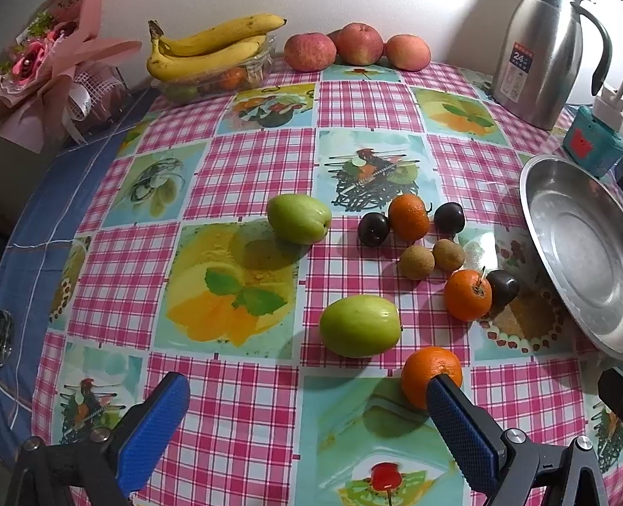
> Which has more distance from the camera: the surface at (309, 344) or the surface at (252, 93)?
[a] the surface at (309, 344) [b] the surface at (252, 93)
[b] the surface at (252, 93)
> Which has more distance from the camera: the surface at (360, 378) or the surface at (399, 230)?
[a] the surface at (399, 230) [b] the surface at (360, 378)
[a] the surface at (399, 230)
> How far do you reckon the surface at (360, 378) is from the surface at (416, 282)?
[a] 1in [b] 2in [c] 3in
[c] 3in
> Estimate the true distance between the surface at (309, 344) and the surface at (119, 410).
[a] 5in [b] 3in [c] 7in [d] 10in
[c] 7in
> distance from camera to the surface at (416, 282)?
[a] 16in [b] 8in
[b] 8in
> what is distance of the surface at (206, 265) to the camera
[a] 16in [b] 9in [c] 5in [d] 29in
[b] 9in
